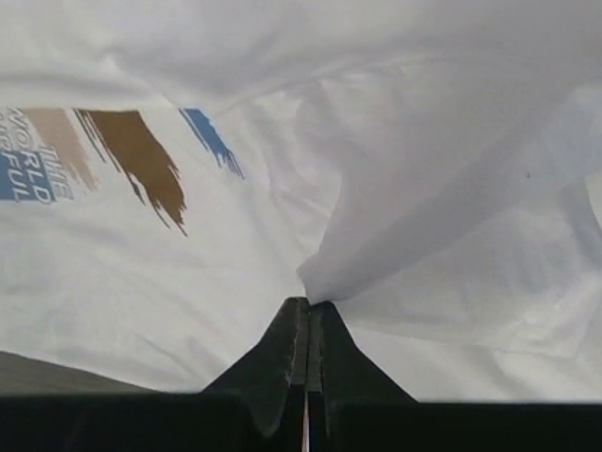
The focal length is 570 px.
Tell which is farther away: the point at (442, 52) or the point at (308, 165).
The point at (308, 165).
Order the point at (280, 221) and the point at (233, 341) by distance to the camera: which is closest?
It's the point at (280, 221).
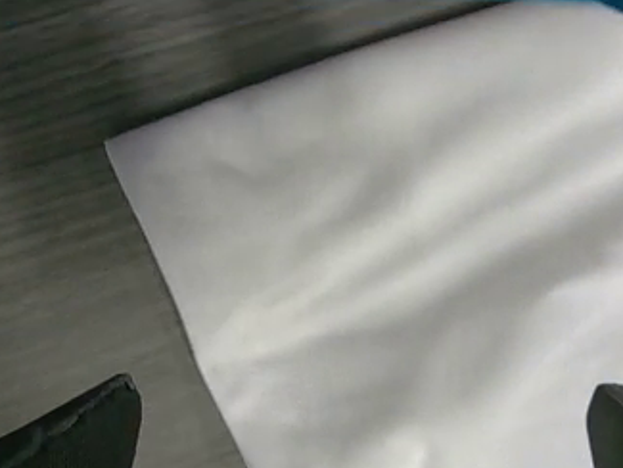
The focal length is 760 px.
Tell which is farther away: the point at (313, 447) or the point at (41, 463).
The point at (313, 447).
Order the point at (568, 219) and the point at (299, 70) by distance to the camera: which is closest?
It's the point at (299, 70).
